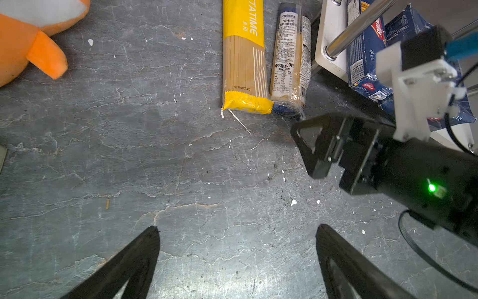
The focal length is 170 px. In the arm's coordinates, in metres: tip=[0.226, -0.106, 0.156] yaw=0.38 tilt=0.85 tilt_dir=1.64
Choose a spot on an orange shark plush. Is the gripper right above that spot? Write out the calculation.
Orange shark plush: pixel (52, 17)
Where the gripper would land: (201, 219)
Offset right in the image ≈ -0.185 m
Offset up in the image ≈ 0.201 m
Image right, in the arm's axes = (cos(yaw), sin(yaw)) = (cos(0.38), sin(0.38)) = (0.929, 0.371)
Image up, in the arm's axes = (-sin(yaw), cos(yaw)) = (-0.371, 0.929)
Move = offset right × image right + offset up × image up = -0.185 × (0.929, 0.371) + 0.201 × (-0.371, 0.929) = (-0.246, 0.118) m
Goal = tip + move = (0.226, -0.106) + (-0.246, 0.118) = (-0.020, 0.012) m
Distance to move = √((-0.246)² + 0.118²) = 0.273 m
Lined up (within 0.02 m)? 0.273 ≥ 0.02, so no
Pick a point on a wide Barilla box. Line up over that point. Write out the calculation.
Wide Barilla box: pixel (371, 41)
Where the gripper would land: (201, 219)
Offset right in the image ≈ 0.262 m
Offset up in the image ≈ 0.269 m
Image right, in the arm's axes = (cos(yaw), sin(yaw)) = (cos(0.38), sin(0.38)) = (0.929, 0.371)
Image up, in the arm's axes = (-sin(yaw), cos(yaw)) = (-0.371, 0.929)
Move = offset right × image right + offset up × image up = 0.262 × (0.929, 0.371) + 0.269 × (-0.371, 0.929) = (0.144, 0.347) m
Goal = tip + move = (0.226, -0.106) + (0.144, 0.347) = (0.370, 0.241) m
Distance to move = √(0.144² + 0.347²) = 0.376 m
Lined up before the move (within 0.02 m)? 0.376 ≥ 0.02, so no
